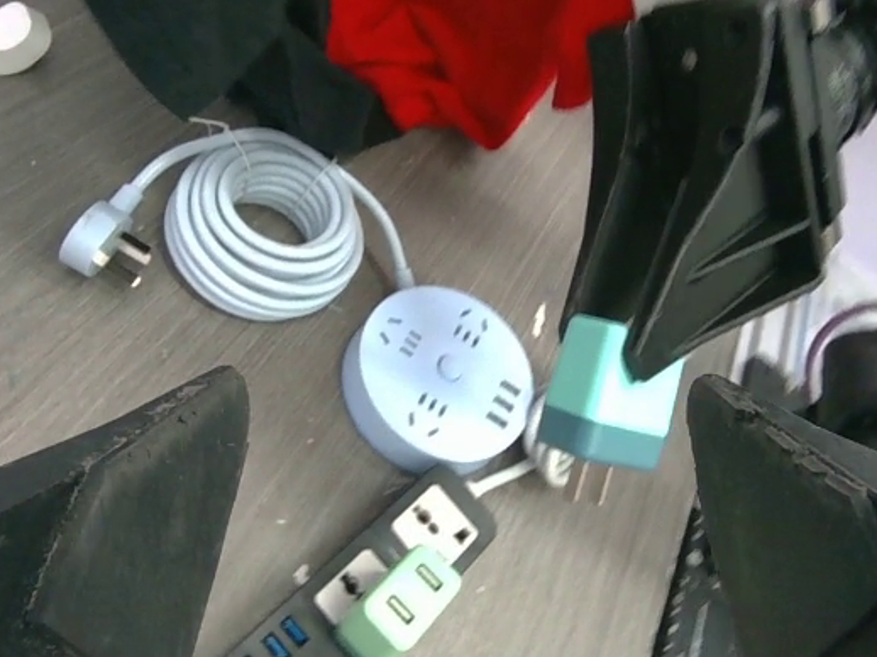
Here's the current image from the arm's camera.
<question>distance gripper fingertips→the teal plug at pixel <380, 630>, in mm?</question>
<answer>171</answer>
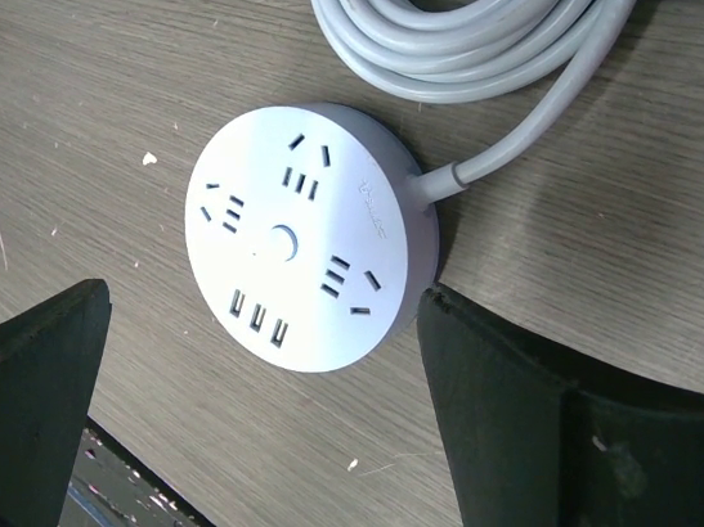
<question>distance gripper fingertips→the white plug at pixel <312, 228>, in mm?</question>
<answer>68</answer>
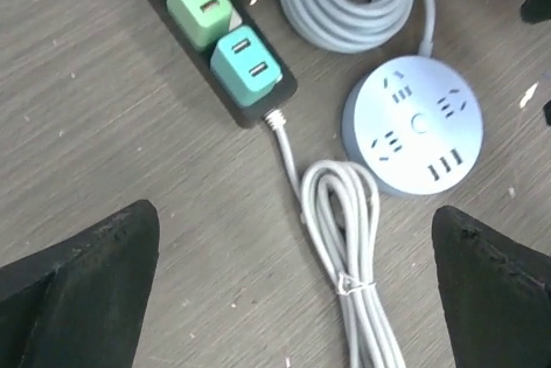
<question>distance gripper fingertips→the plug at pixel <245, 68>, in mm?</question>
<answer>180</answer>
